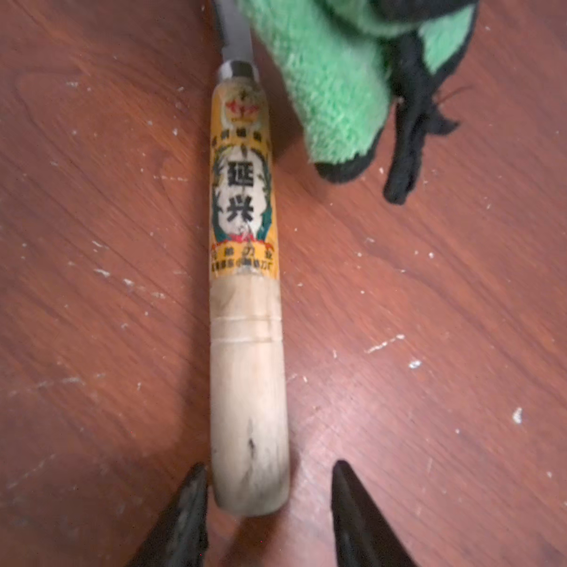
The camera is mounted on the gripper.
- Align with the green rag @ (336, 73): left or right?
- right
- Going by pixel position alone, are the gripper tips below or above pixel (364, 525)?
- above
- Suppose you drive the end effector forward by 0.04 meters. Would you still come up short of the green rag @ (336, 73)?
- no
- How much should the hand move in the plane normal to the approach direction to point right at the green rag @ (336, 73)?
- right by 0.016 meters, up by 0.098 meters
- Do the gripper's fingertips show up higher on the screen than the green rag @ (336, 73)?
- no
